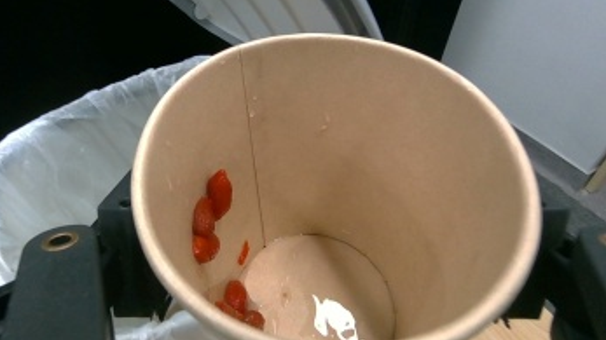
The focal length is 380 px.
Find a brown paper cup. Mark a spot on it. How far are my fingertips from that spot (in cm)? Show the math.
Where the fingertips would meet: at (308, 159), depth ≈ 11.2 cm
Brown paper cup: at (367, 150), depth ≈ 12.1 cm
Forward = object depth - fingertip depth = 12.1 - 11.2 = 0.9 cm
Right of the fingertips ≈ 2.0 cm
Down from the fingertips ≈ -0.2 cm
Total distance = √(forward² + right² + down²) = √(0.9² + 2.0² + (-0.2)²) = 2.2 cm
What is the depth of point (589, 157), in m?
1.267
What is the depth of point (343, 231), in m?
0.159
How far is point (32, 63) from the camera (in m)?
1.137
